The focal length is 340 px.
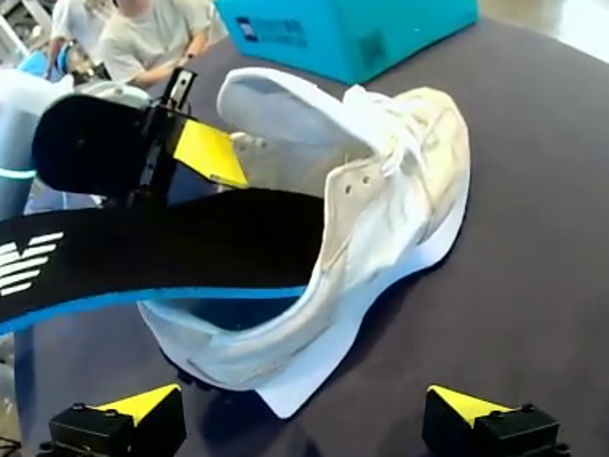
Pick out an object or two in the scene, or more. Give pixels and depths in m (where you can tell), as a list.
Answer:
- shoe (387,197): 0.178 m
- insole (123,261)

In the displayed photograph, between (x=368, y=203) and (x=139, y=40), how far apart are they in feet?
4.89

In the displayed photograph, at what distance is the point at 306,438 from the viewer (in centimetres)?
18.6

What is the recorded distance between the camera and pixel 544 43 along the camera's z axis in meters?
0.36

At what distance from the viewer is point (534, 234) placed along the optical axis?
21.4cm

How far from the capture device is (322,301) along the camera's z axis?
15.9cm

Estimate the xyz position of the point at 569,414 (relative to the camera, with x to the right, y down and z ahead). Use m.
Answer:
(0.165, 0.107, 0.134)

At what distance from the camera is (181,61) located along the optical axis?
4.135ft

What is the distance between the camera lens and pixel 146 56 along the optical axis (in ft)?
4.00

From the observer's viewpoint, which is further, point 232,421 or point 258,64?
point 258,64

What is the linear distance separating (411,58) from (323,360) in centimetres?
41.1

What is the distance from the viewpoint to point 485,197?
249mm

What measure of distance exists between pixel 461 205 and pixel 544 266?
0.08 meters

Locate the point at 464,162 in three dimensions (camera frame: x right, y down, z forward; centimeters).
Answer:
(11.6, -5.1, 22.3)

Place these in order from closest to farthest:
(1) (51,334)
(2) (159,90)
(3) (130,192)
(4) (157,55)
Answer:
(3) (130,192) < (1) (51,334) < (2) (159,90) < (4) (157,55)

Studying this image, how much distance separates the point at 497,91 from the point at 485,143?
101 millimetres

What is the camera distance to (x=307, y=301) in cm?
15.5

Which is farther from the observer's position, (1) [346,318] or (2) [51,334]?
(2) [51,334]
